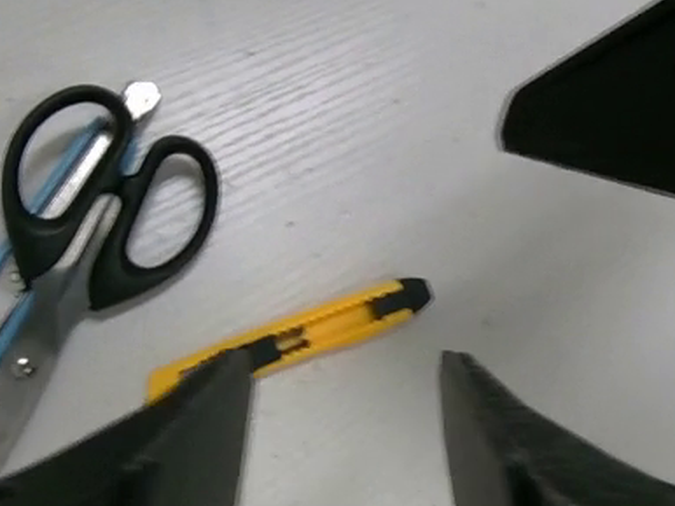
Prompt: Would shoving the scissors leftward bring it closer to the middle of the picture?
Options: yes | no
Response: no

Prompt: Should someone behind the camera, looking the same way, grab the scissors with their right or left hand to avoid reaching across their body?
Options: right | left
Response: left

